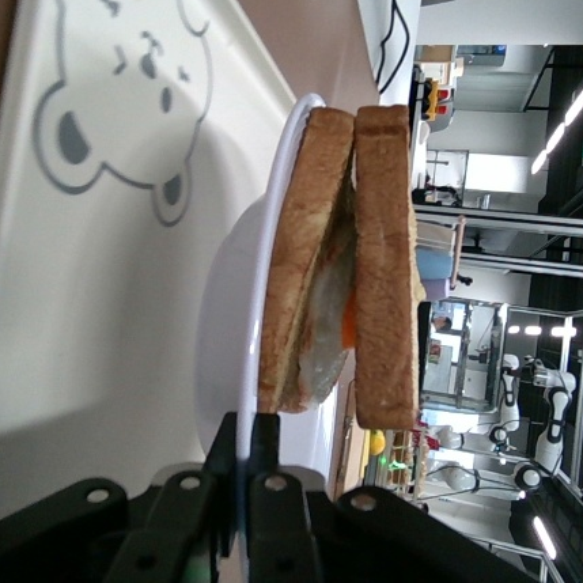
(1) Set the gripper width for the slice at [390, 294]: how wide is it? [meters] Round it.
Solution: about 0.02 m
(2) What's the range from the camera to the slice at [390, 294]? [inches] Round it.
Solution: about 6 in
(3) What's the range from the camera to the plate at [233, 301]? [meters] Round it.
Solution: about 0.18 m
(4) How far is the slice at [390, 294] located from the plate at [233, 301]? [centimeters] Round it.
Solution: about 5 cm
